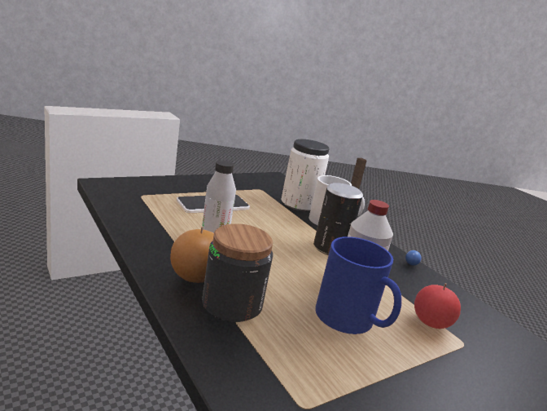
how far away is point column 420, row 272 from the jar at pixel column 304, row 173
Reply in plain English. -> Best guess: 313 mm.
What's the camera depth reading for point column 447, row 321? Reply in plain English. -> The depth is 621 mm.
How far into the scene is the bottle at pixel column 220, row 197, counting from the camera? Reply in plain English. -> Estimated at 722 mm.
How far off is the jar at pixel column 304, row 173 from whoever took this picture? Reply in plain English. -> About 946 mm from the camera.
